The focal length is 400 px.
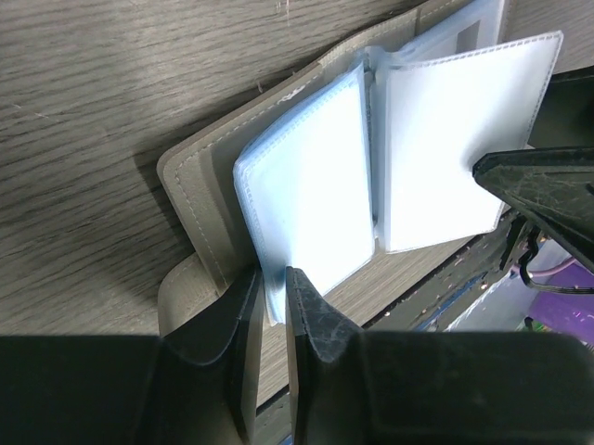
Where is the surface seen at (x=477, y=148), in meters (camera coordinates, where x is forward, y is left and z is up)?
(0.156, -0.069, 0.028)

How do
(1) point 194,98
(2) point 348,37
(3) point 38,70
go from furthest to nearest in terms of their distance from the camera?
1. (2) point 348,37
2. (1) point 194,98
3. (3) point 38,70

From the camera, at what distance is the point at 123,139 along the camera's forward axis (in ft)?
0.315

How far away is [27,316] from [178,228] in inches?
1.81

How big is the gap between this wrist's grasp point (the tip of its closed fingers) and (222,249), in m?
0.024

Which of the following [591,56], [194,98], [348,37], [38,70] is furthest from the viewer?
[591,56]

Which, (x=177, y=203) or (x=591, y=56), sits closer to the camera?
(x=177, y=203)

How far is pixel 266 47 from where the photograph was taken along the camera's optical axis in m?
0.111

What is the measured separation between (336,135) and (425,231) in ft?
0.250

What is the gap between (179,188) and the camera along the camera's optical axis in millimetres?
110

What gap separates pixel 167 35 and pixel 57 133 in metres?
0.033

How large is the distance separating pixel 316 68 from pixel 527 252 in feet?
1.326

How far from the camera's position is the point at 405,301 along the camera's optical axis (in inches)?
11.46

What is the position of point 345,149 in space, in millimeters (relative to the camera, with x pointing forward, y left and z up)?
(142, -17, 26)

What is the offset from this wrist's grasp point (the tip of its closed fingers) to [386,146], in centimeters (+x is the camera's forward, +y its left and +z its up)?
(0.1, -4.3, 4.7)

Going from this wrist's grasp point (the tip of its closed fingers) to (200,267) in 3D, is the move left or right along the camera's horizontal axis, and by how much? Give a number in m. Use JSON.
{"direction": "left", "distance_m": 0.023}

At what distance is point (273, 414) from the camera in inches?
9.30

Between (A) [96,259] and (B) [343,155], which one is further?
(B) [343,155]

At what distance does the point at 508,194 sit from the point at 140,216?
13.2cm

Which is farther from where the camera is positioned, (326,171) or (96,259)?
(326,171)

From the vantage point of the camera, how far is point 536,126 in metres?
0.180

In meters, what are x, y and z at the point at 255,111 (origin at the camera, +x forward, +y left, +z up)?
(0.115, 0.012, 0.032)

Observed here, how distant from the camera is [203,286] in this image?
0.457 ft

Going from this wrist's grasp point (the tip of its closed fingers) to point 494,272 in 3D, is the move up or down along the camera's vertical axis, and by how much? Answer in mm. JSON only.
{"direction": "down", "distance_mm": 31}

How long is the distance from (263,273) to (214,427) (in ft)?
0.273

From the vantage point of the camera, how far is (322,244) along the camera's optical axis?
0.160m

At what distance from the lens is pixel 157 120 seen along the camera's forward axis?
99 mm
